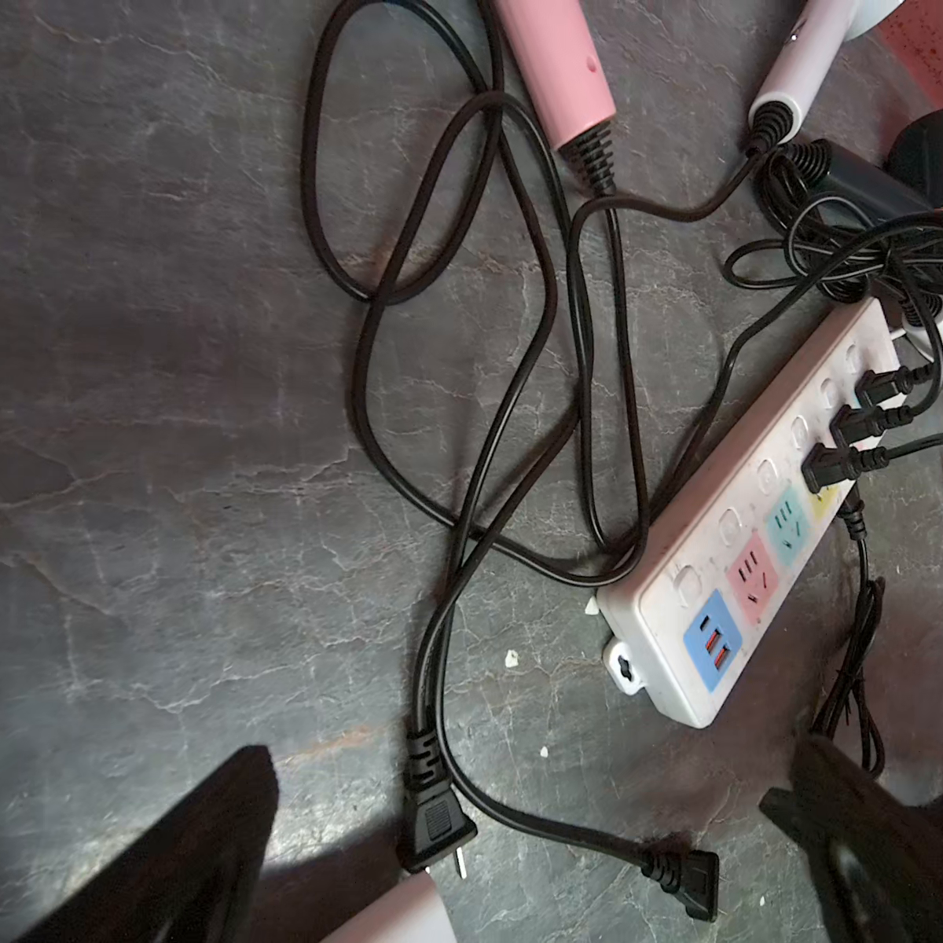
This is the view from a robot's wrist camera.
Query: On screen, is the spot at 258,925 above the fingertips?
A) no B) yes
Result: A)
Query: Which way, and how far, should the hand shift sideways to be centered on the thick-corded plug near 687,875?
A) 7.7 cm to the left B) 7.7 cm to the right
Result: B)
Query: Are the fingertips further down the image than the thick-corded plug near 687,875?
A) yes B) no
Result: B)
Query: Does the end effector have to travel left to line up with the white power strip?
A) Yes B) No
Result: B)
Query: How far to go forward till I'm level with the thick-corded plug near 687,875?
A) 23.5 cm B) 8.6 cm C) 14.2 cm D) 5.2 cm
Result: B)
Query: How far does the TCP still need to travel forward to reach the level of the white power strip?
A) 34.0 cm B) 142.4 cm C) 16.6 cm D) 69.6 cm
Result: C)
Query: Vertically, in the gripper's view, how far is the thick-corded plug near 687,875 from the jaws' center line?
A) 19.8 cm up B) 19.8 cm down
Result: B)
